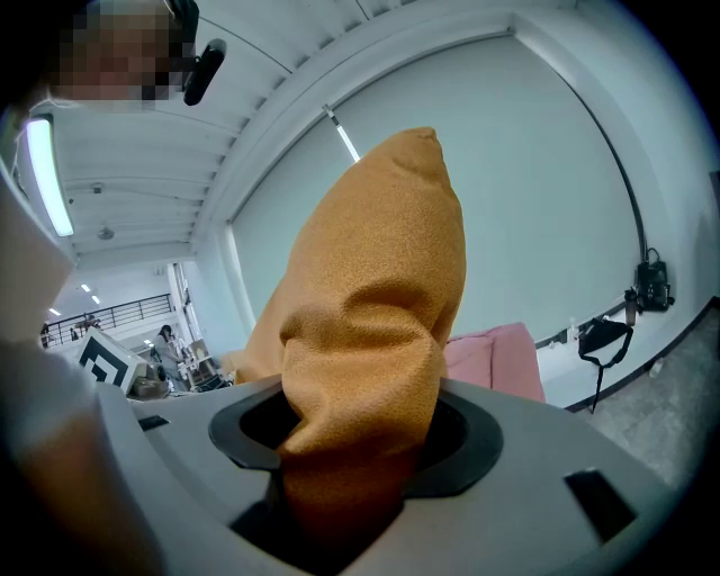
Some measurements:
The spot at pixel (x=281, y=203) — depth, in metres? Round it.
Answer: Approximately 1.30 m
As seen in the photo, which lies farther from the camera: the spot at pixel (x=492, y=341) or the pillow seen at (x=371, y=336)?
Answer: The spot at pixel (x=492, y=341)
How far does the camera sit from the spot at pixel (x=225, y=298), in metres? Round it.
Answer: Approximately 1.69 m
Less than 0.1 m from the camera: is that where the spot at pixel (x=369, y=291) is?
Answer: Yes
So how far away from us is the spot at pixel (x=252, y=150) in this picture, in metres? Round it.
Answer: Approximately 1.11 m
